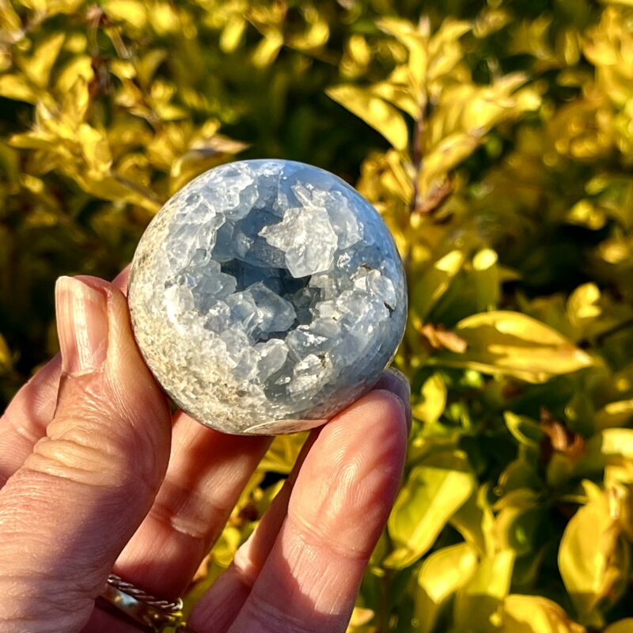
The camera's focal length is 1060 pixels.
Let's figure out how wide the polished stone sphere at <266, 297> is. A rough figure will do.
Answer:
51 millimeters
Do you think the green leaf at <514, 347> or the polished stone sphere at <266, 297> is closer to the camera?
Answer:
The polished stone sphere
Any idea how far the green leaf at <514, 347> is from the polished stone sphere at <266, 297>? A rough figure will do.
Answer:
75 millimeters
